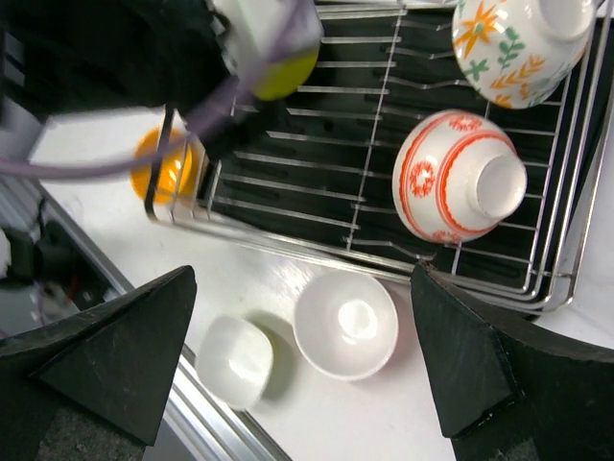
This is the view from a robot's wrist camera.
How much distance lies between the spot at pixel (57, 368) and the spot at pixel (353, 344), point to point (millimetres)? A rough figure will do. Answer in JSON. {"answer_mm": 402}
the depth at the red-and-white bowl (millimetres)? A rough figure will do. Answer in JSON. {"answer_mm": 280}
